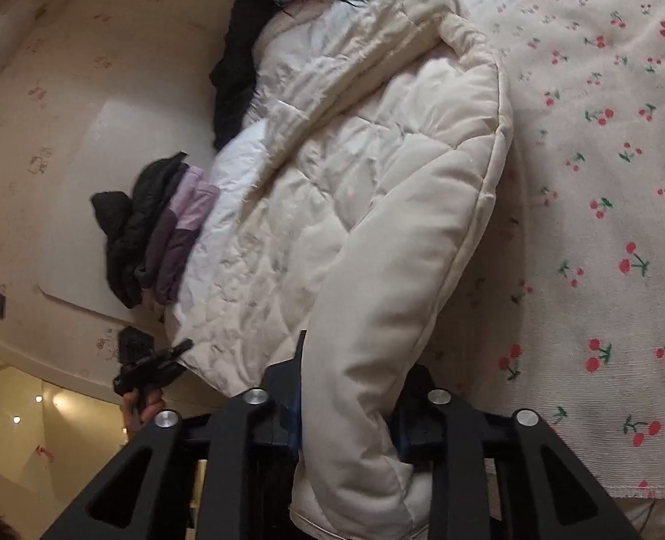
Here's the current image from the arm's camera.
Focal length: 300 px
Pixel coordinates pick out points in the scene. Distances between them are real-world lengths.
How far are point [532, 336] and point [94, 329] from each other? Tell me briefly.
About 114.4 cm apart.
Please tell me the depth of point [100, 152] as seen from the camera. Tell me briefly.
81.2 cm or so.
Figure out whether point [163, 169] or point [532, 336] is nearer the camera. Answer in a sentence.
It's point [532, 336].
i need the depth for point [426, 386]
Answer in a sentence.
The depth is 8.5 cm.
Which would the camera see as farther away: point [501, 396] or point [94, 329]? Answer in a sentence.
Point [94, 329] lies farther out.
Guess how far point [520, 471] is from the lens. Tell me briefly.
Close to 5.0 cm.
I want to know how far point [100, 152] is from point [163, 169]. Tell me briefly.
About 51.2 cm, straight-line.
